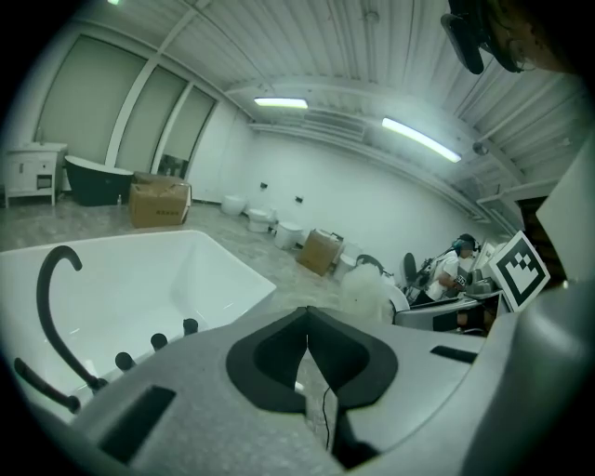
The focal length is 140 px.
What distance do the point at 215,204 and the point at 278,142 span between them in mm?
2532

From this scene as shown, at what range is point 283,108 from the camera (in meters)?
2.58

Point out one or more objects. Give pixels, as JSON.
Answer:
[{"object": "cardboard box", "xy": [160, 203]}]

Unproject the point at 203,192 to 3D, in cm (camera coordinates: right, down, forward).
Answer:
(-262.0, -120.2, 317.9)

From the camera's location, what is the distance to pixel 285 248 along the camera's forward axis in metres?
2.96

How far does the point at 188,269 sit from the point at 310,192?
9.739 feet

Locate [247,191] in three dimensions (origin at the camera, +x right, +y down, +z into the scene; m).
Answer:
(-1.597, -1.387, 3.855)

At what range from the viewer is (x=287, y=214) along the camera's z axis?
3506mm

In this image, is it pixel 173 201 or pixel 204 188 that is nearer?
pixel 173 201

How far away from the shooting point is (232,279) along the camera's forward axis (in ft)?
2.58

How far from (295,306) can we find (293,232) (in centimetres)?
166.3

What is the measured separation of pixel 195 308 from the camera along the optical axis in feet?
2.51

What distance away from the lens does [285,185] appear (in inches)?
137.28

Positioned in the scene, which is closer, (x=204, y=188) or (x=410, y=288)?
(x=410, y=288)

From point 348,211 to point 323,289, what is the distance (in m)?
1.84

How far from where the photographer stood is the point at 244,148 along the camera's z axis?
11.989 ft

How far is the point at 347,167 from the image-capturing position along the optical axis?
116.56 inches

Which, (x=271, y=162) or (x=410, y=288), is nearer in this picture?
(x=410, y=288)
